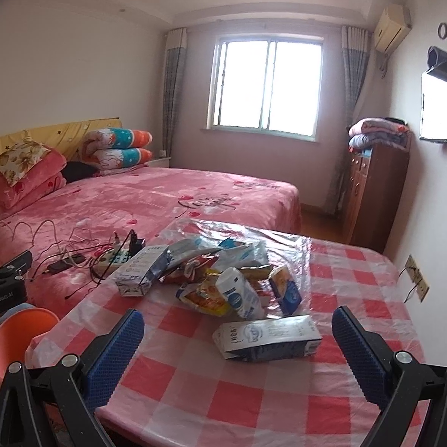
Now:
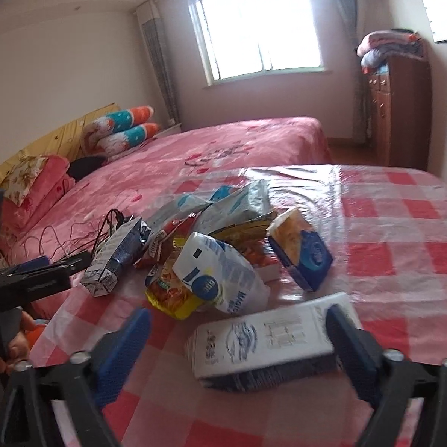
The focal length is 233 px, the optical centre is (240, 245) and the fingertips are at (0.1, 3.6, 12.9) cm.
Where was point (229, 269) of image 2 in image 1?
[246, 293]
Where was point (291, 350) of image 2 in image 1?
[282, 338]
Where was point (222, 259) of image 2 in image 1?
[244, 286]
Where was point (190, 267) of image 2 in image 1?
[230, 287]
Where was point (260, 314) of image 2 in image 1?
[261, 320]
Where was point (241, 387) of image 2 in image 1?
[254, 356]
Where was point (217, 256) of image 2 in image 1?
[243, 284]
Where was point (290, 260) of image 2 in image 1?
[279, 294]
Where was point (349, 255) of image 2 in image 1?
[311, 299]
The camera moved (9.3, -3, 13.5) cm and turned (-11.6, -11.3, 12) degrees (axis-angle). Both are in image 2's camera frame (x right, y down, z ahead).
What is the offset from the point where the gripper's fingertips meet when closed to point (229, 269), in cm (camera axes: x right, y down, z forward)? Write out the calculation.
In image 1: (246, 293)
Lens distortion: small
Without the rotation = (246, 293) rotated by (11.6, 11.3, -12) degrees = (297, 239)
Shift in x = 297 - 229 = 68 px
Pixels from centre = 297 - 240 = 57 px
Depth = (focal length * move right - pixels from centre * move ahead) / shift = (233 * 9.3 - 57 * 13.5) / 68 = (2166.9 - 769.5) / 68 = 1397.4 / 68 = 20.6 cm
Right of the camera = (x - centre x) * depth / focal length = (229 - 240) * 20.6 / 233 = -1.0 cm
Down from the camera = (y - centre y) * depth / focal length = (269 - 245) * 20.6 / 233 = 2.1 cm
From the fingertips = (right, down, depth) - fingertips = (-1.0, 2.1, 20.6) - (0.1, 3.6, 12.9) = (-1.1, -1.5, 7.7) cm
Would closing now pinch that exact spot? no
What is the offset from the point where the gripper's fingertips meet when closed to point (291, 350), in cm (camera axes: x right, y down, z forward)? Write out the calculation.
In image 1: (282, 338)
Lens distortion: large, but it has little effect on this depth
Without the rotation = (282, 338) rotated by (11.6, 11.3, -12) degrees = (342, 276)
Shift in y = 276 - 350 = -74 px
Pixels from centre = 276 - 245 = 31 px
Depth = (focal length * move down - pixels from centre * move ahead) / shift = (233 * (-3) - 31 * 13.5) / (-74) = (-699 - 418.5) / (-74) = -1117.5 / (-74) = 15.1 cm
Right of the camera ≈ 3.6 cm
Down from the camera ≈ 7.5 cm
From the fingertips = (right, down, depth) - fingertips = (3.6, 7.5, 15.1) - (0.1, 3.6, 12.9) = (3.5, 3.9, 2.2) cm
Would closing now pinch that exact spot? no
